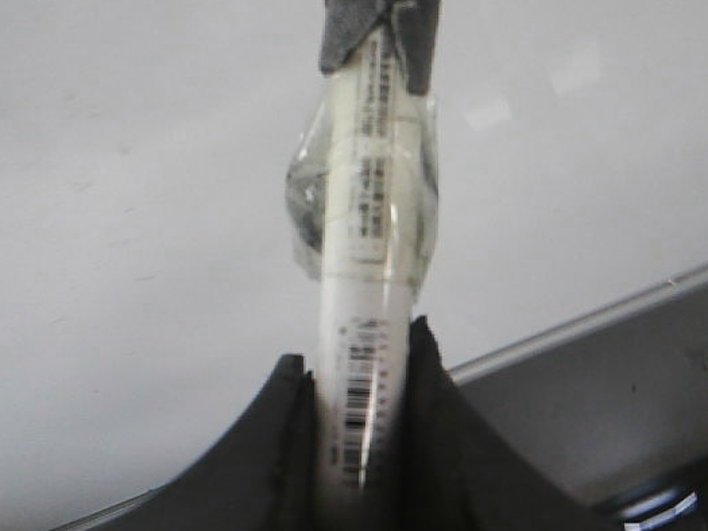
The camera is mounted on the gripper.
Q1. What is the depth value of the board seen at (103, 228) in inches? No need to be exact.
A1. 11

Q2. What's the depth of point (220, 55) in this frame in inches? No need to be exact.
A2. 10

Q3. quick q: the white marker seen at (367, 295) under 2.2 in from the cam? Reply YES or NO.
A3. NO

